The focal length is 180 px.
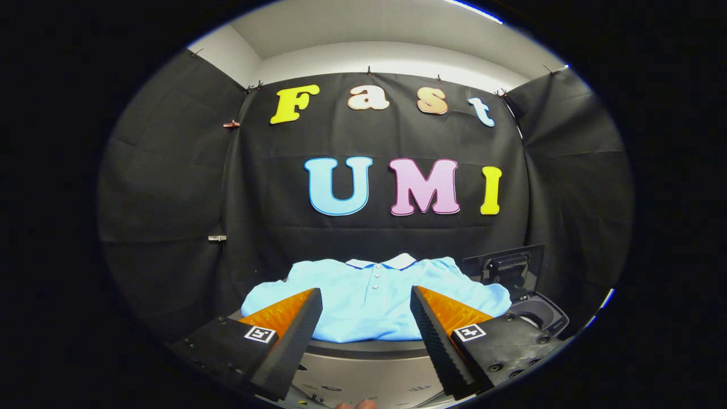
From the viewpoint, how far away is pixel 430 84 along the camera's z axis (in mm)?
813

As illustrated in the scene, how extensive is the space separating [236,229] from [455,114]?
1.383 meters

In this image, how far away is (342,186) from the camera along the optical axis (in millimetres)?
839

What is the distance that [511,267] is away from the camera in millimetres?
337

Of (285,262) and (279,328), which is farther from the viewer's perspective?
(285,262)

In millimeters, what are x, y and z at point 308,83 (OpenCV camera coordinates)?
(-360, -854, 795)

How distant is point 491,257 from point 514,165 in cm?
80.2

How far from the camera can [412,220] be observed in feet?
2.795

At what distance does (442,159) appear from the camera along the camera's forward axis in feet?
2.734

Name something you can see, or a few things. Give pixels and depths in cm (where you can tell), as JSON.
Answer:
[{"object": "light blue polo shirt", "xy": [375, 300], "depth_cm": 19.2}, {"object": "washing machine", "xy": [539, 314]}]

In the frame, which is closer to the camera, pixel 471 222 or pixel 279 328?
pixel 279 328

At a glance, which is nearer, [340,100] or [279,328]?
[279,328]

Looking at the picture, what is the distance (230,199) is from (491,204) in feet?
4.476

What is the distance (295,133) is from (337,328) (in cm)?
94.4

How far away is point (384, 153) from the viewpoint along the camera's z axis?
0.837 meters

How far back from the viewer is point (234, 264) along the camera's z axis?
0.739m

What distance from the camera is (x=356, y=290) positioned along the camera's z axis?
22.4 cm

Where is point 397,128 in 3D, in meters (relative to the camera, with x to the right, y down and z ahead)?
(0.143, -0.457, 0.829)
